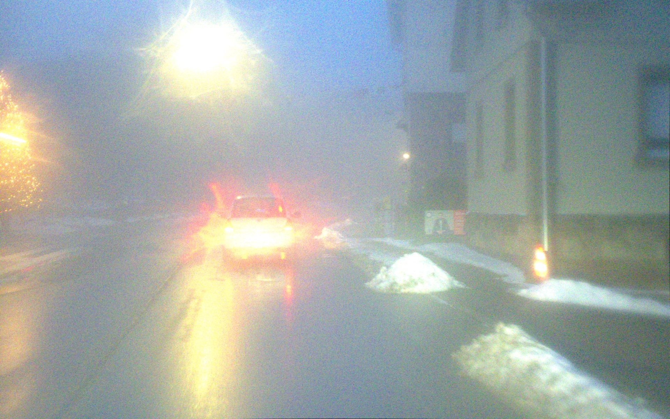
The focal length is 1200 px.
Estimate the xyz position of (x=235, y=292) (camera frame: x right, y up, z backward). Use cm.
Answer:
(-202, -180, -2484)

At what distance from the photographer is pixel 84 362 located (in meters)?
10.6

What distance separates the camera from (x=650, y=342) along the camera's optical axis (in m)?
12.0

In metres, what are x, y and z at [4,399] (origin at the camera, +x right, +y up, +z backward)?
(-2.38, -1.40, -8.66)

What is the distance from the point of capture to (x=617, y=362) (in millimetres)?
10302

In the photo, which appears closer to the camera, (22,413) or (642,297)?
(22,413)

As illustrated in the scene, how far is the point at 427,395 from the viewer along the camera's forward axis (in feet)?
28.8

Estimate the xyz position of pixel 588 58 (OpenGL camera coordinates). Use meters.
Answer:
(4.16, 2.37, -19.44)

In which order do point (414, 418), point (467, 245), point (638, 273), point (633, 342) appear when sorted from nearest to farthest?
point (414, 418)
point (633, 342)
point (638, 273)
point (467, 245)

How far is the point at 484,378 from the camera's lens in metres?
9.49

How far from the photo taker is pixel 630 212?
63.7 ft

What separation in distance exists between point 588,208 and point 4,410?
12.9m

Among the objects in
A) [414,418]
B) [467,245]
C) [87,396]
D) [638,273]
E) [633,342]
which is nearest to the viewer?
[414,418]

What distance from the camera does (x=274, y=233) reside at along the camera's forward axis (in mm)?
24846

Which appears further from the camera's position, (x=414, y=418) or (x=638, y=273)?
(x=638, y=273)

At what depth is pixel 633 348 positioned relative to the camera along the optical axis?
11447 millimetres

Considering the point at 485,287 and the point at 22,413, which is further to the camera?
the point at 485,287

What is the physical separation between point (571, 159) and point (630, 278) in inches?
83.5

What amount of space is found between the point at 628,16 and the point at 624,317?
6.59m

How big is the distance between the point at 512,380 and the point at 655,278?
36.3ft

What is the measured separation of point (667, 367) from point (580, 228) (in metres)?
9.28

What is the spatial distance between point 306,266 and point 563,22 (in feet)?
26.7

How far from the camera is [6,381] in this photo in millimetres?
9561
